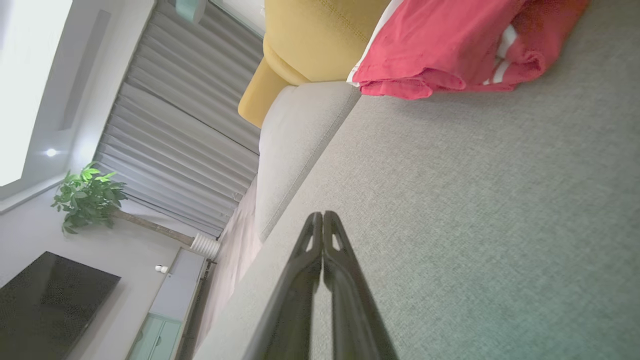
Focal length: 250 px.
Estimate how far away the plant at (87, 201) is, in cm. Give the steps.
Actual size: about 84.7 cm
Endpoints: (71, 233), (102, 174)
Size in the image = sqrt((102 - 71)^2 + (233 - 174)^2) = 67 px
Distance = focal length * actual size / size in the image = 250 * 84.7 / 67 = 316.0 cm
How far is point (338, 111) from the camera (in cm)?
64.4
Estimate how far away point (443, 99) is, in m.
0.227
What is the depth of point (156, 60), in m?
3.182
